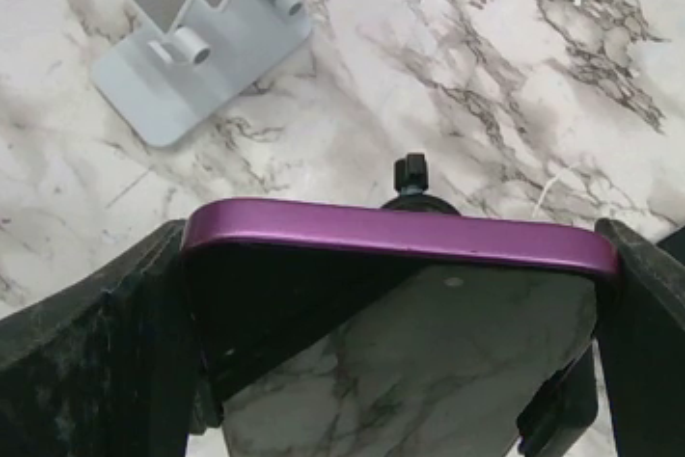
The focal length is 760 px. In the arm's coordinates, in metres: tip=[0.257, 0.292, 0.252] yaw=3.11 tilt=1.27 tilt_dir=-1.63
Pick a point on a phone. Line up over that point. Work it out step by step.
Phone: pixel (392, 336)
Going straight down, the gripper lands at: (400, 239)
Gap right in the image ≈ -0.001 m
Gap up in the image ≈ -0.019 m
Image right, in the arm's axes = (cos(yaw), sin(yaw)) = (cos(3.11), sin(3.11)) = (-1.000, 0.032)
Image up, in the arm's axes = (-sin(yaw), cos(yaw)) = (-0.032, -1.000)
Move = gap right × image right + gap up × image up = -0.001 × (-1.000, 0.032) + (-0.019) × (-0.032, -1.000) = (0.002, 0.019) m
New position = tip + move = (0.257, 0.292) + (0.002, 0.019) = (0.259, 0.311) m
Length of the move = √(0.002² + 0.019²) = 0.019 m
Already lined up (within 0.02 m)? 0.019 < 0.02, so yes
